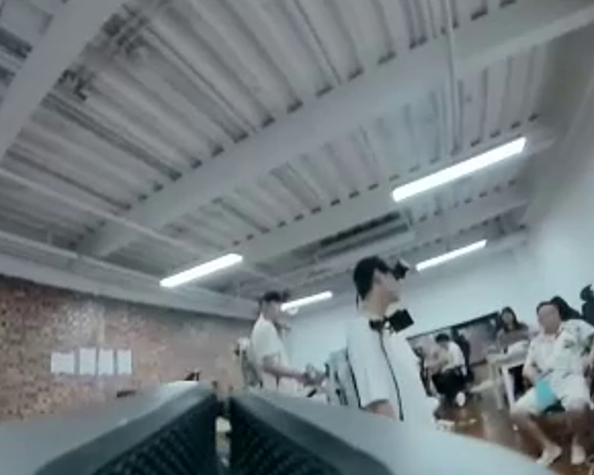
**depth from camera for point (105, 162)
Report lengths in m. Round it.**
2.1 meters

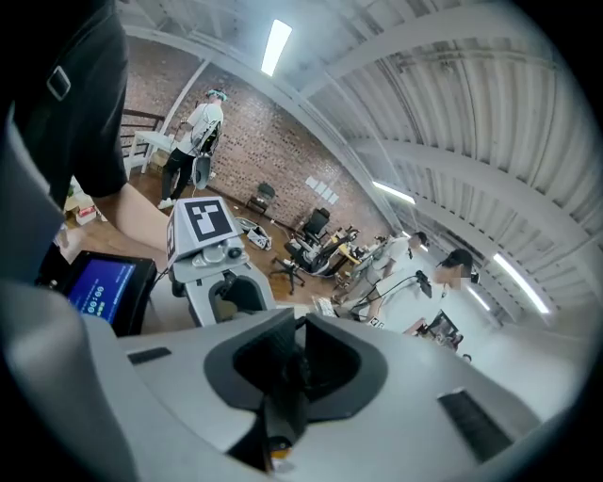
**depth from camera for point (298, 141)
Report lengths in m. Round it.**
2.7 meters

